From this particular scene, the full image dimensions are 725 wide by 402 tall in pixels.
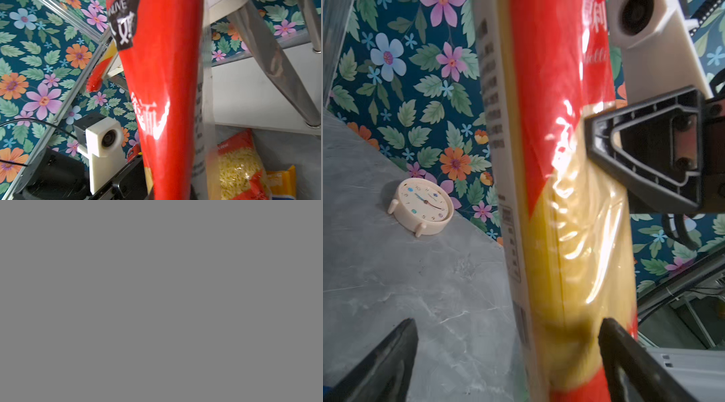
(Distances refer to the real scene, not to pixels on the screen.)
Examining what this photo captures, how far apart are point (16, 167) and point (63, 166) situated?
641 millimetres

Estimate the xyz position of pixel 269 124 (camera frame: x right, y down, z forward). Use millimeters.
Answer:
(233, 49, 333)

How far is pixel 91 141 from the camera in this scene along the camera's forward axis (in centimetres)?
17.7

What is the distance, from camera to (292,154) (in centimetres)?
33.0

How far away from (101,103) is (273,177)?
0.796 meters

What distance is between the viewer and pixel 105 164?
201 mm

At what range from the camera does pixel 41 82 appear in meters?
0.752

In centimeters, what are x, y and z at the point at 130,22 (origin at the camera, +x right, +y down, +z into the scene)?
(-1.1, -2.8, 6.3)

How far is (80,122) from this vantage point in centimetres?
19.0

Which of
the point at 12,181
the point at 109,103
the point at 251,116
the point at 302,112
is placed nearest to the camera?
the point at 302,112

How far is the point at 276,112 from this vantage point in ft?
1.098

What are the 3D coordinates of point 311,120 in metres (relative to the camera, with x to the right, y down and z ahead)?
(0.256, 0.033, 0.261)

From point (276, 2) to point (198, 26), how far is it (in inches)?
21.82

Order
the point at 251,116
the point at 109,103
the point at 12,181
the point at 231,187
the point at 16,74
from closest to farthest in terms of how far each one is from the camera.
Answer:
1. the point at 231,187
2. the point at 251,116
3. the point at 12,181
4. the point at 16,74
5. the point at 109,103

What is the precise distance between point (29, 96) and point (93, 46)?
0.360m

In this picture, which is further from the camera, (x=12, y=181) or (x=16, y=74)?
(x=16, y=74)

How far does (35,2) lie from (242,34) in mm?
946

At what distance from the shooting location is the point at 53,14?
80.6 cm

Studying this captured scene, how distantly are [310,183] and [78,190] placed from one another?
0.396m

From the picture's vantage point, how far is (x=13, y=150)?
0.678 meters

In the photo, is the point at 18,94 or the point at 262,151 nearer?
the point at 262,151

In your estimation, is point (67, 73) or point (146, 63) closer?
point (146, 63)

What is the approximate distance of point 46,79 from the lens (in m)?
0.764
